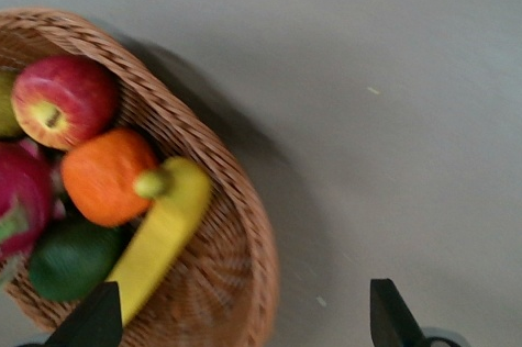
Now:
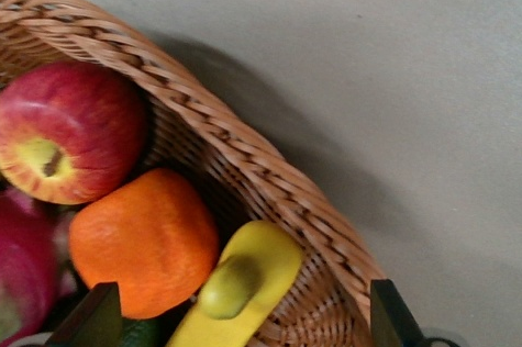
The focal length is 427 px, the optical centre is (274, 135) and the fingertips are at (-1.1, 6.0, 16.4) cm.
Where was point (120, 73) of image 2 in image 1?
[99, 62]
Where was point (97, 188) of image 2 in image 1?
[81, 136]
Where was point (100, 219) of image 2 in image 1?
[82, 154]
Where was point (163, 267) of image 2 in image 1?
[121, 187]
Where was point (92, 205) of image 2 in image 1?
[78, 147]
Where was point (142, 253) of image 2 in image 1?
[108, 177]
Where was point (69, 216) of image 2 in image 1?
[62, 160]
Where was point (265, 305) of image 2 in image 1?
[186, 212]
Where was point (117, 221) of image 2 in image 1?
[93, 156]
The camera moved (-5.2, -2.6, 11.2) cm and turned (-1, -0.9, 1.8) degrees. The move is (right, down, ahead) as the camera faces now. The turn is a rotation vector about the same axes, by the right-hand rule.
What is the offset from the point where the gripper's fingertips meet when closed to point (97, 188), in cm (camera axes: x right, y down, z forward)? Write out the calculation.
In image 1: (81, 136)
Lens distortion: small
Corrected for the turn = (81, 136) rotated by (1, 0.9, -1.8) degrees = (89, 134)
Parallax in y = 134 - 188 = -54 px
Pixels from centre = 134 - 135 = -1 px
Depth = (focal length * move down - pixels from centre * move ahead) / parallax = (427 * (-2.6) - (-1) * 11.2) / (-54) = (-1110.2 - (-11.2)) / (-54) = -1099 / (-54) = 20.4 cm
Right of the camera = (x - centre x) * depth / focal length = (97 - 274) * 20.4 / 427 = -8.5 cm
Down from the camera = (y - centre y) * depth / focal length = (188 - 135) * 20.4 / 427 = 2.5 cm
Offset = (right, down, depth) - fingertips = (-8.5, 2.5, 20.4) - (-1.1, 6.0, 16.4) = (-7.4, -3.5, 4.0) cm
Between the fingers? no
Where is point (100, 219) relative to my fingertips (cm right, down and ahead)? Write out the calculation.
In image 1: (82, 154)
Lens distortion: small
Corrected for the turn = (82, 154) rotated by (1, 0.9, -1.8) degrees = (91, 152)
Parallax in y = 152 - 219 = -67 px
Pixels from centre = 152 - 135 = 17 px
Depth = (focal length * move down - pixels from centre * move ahead) / parallax = (427 * (-2.6) - 17 * 11.2) / (-67) = (-1110.2 - 190.4) / (-67) = -1300.6 / (-67) = 19.4 cm
Right of the camera = (x - centre x) * depth / focal length = (100 - 274) * 19.4 / 427 = -7.9 cm
Down from the camera = (y - centre y) * depth / focal length = (219 - 135) * 19.4 / 427 = 3.8 cm
Offset = (right, down, depth) - fingertips = (-7.9, 3.8, 19.4) - (-1.1, 6.0, 16.4) = (-6.8, -2.2, 3.0) cm
Between the fingers? no
